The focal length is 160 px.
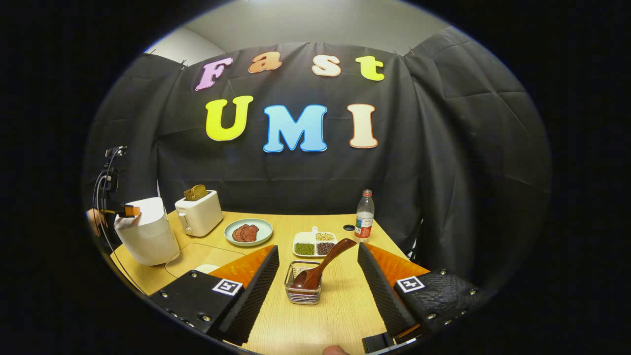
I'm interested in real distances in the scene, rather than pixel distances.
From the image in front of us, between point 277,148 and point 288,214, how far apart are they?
17.20 inches

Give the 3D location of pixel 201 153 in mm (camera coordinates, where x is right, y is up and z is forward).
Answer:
(-742, 188, 815)

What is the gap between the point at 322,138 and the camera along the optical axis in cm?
84.0

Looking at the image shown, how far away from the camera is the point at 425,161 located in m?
0.67

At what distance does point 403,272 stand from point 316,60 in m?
1.17

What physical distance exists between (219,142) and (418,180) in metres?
1.17

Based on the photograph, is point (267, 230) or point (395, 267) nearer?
point (395, 267)

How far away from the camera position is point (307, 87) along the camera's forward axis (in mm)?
786

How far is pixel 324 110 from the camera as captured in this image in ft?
2.67

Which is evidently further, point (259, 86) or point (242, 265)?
point (259, 86)

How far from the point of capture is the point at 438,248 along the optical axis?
0.50 m

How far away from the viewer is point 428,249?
22.26 inches

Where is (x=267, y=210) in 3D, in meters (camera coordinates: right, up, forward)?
(-0.298, -0.216, 0.912)

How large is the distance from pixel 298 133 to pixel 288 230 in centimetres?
56.3

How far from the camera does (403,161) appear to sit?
2.529 feet

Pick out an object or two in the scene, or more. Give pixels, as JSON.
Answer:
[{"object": "wooden table", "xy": [335, 315]}, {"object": "wire chopstick holder", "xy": [302, 294]}]

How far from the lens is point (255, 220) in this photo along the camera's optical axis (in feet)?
2.16
